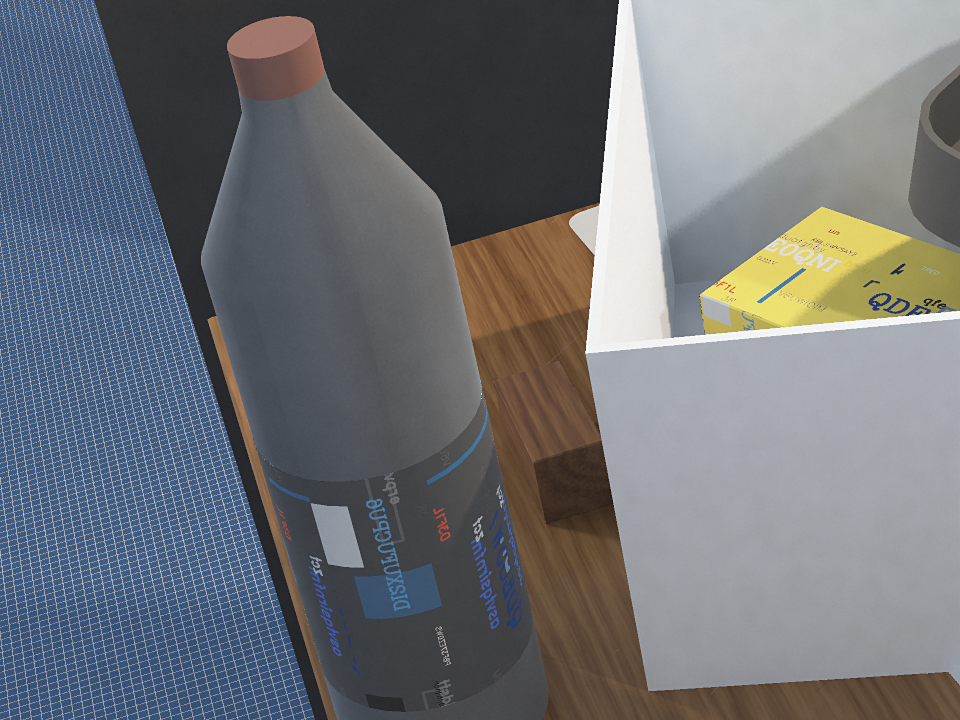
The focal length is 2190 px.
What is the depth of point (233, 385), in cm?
113.3
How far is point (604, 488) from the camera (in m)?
0.992
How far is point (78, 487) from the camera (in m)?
2.395
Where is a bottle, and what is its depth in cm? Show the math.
Location: (366, 402)
Opposite edges: (243, 404), (474, 353)
Size in pixels = √((474 - 243)² + (404 - 353)²) = 237 px
Actual size ≈ 8.6 cm
Distance from the camera = focal length · actual size / size in pixels = 2190 · 8.6 / 237 = 79.5 cm
